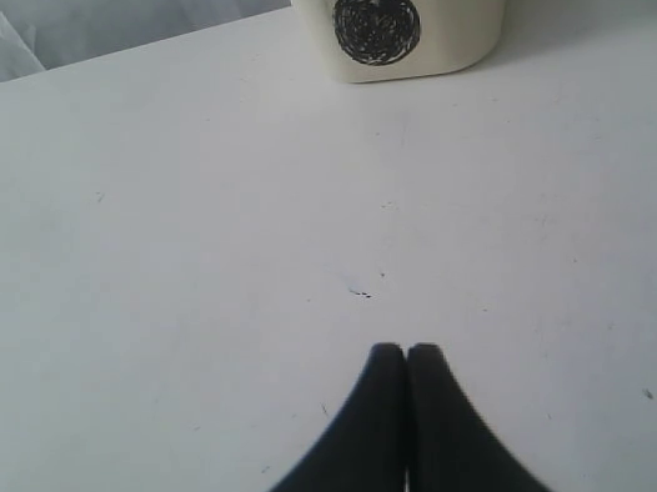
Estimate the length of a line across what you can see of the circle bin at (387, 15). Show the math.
Real size ≈ 15.3 cm
Edge pixels: (302, 17), (502, 17)
Apparent size = 502 − 302 = 200 px
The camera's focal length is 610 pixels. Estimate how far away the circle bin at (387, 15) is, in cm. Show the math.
Distance from the camera = focal length × real size ÷ apparent size = 610 × 15.3 ÷ 200 = 46.7 cm
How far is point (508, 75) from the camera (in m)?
0.46
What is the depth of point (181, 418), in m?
0.29
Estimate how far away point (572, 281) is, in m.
0.30
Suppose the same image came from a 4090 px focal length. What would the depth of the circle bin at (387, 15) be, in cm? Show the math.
Distance from the camera = focal length × real size ÷ apparent size = 4090 × 15.3 ÷ 200 = 312.9 cm
